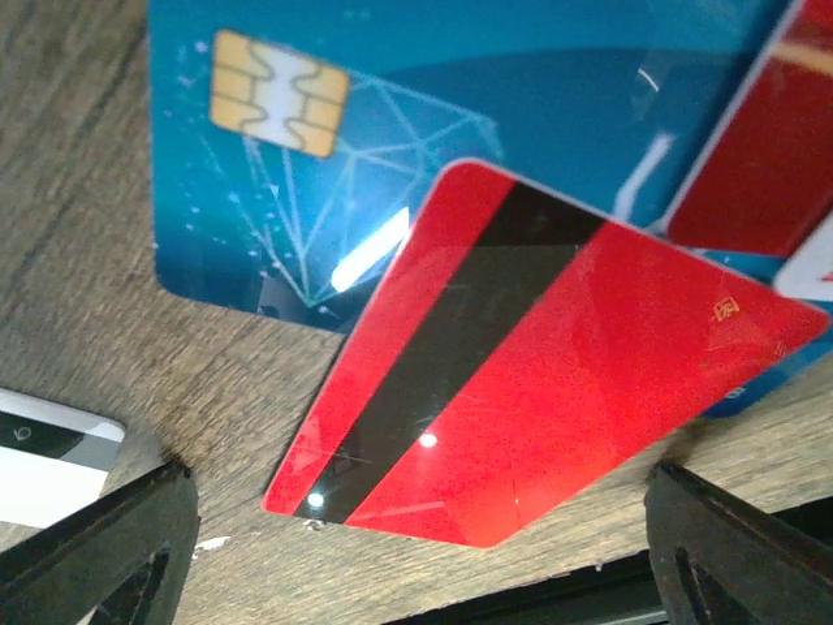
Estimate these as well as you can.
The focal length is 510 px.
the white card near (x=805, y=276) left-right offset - 42 mm to the right
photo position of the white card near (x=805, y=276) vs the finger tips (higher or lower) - higher
